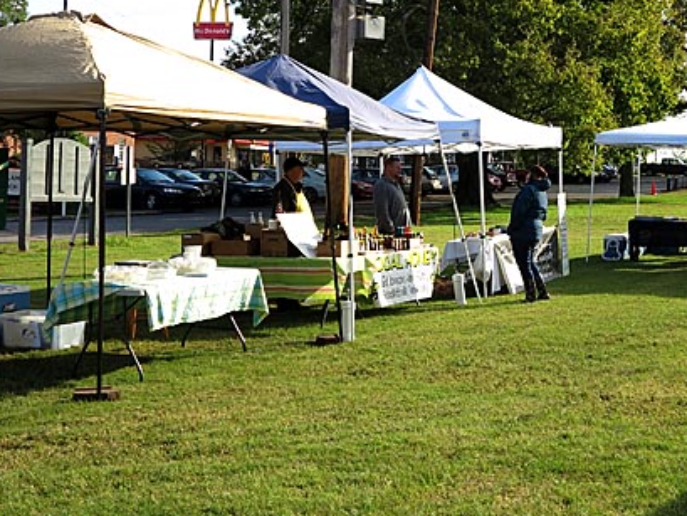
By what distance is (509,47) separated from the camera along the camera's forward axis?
30439mm

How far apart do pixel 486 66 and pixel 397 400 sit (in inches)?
966

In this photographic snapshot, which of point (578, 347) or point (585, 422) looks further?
point (578, 347)

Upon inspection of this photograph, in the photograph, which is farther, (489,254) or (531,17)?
(531,17)

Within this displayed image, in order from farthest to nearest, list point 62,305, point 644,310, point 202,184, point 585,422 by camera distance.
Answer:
point 202,184
point 644,310
point 62,305
point 585,422

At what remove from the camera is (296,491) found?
5.71m

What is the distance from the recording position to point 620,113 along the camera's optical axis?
118 ft

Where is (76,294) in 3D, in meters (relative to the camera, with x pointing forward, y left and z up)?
(8.74, 1.99, -0.27)

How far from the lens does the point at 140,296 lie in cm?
877

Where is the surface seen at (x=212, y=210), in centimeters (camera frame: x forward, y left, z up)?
(3768, 425, 155)

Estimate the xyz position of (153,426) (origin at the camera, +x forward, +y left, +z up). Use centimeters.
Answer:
(723, 117, -104)

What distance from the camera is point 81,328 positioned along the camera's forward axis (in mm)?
9452

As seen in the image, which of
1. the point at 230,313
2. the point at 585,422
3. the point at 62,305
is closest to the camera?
the point at 585,422

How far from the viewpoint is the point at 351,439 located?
22.1 ft

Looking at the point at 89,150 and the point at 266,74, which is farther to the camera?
the point at 89,150

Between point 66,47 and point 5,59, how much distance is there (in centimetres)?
47

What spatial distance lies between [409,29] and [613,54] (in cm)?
629

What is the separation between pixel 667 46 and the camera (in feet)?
137

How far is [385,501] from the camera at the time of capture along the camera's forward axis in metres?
5.50

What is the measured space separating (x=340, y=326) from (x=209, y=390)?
2.41m

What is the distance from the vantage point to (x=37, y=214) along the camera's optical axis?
33.2m

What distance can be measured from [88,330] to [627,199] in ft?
112

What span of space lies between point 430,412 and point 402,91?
780cm
